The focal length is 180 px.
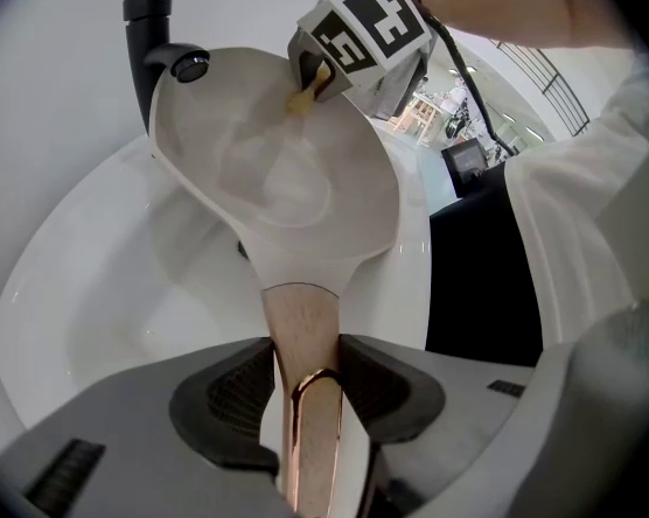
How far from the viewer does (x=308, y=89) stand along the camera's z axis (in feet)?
0.65

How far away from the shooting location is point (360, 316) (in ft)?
0.55

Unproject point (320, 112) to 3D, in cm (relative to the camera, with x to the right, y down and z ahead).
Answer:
(-0.2, -23.5, 23.0)

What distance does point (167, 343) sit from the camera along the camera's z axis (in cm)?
12.6

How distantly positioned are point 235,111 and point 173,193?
13.9 cm

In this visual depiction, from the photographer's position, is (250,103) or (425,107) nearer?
(250,103)

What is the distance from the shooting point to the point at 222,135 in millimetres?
167

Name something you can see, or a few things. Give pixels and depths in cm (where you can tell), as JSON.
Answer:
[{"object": "black metal faucet", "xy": [166, 29]}, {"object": "pale wooden handle", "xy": [299, 329], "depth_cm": 9.0}, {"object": "cream-coloured round pan", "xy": [280, 170]}]

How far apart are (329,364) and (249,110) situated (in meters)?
0.30

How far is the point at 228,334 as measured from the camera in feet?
0.49

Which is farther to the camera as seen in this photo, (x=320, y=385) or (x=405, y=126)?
(x=405, y=126)

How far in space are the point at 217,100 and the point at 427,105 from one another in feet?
5.66

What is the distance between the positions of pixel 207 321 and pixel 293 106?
311 mm

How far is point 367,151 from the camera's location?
249 mm

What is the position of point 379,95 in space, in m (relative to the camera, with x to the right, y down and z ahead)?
(0.211, -0.570, 0.465)

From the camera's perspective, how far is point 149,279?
0.13 metres

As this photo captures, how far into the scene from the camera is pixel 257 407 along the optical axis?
0.07 metres

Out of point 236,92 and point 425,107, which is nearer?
point 236,92
